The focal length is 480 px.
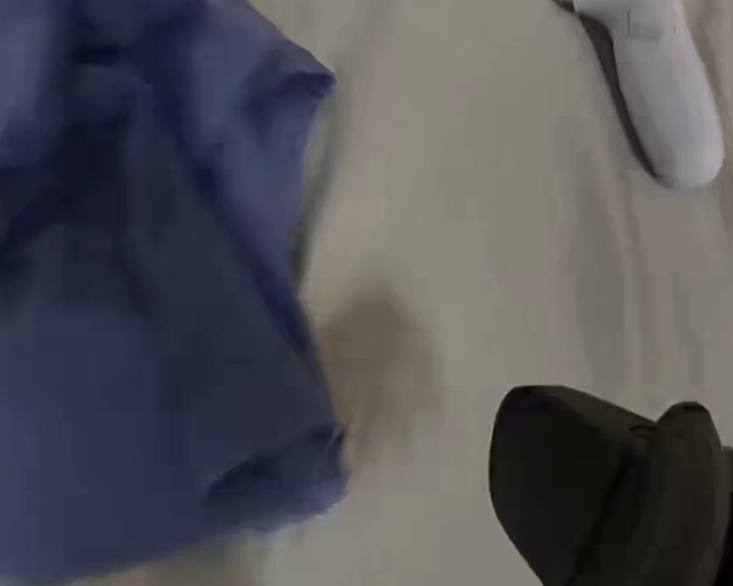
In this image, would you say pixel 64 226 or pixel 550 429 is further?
pixel 64 226

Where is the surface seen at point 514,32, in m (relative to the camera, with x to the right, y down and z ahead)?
(0.068, -0.101, 0.176)

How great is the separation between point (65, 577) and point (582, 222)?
199mm

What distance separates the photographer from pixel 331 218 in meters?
0.15

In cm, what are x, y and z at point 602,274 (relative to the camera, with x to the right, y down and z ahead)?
(7.9, -0.2, 15.1)

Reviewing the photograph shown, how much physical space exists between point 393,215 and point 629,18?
13.0 cm

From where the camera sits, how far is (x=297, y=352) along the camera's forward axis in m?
0.14

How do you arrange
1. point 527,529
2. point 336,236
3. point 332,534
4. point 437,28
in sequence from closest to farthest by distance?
point 527,529 < point 332,534 < point 336,236 < point 437,28

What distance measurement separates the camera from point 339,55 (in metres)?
0.17

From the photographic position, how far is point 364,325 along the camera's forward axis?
14.2 centimetres

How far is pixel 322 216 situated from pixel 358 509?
0.09m

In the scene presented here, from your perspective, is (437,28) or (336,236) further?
(437,28)

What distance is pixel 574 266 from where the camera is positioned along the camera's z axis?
0.496 feet

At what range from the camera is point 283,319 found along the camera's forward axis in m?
0.14

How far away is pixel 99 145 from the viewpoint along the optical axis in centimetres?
14.5

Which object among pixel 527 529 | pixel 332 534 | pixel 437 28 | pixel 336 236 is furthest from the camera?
pixel 437 28

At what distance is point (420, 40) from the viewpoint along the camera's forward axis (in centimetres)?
17.1

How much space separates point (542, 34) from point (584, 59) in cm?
2.1

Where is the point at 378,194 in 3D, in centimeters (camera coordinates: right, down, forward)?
(0.4, -3.1, 15.2)

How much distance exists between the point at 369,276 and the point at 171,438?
0.08 meters

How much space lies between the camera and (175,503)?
0.13 meters

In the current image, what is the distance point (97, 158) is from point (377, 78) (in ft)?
0.35
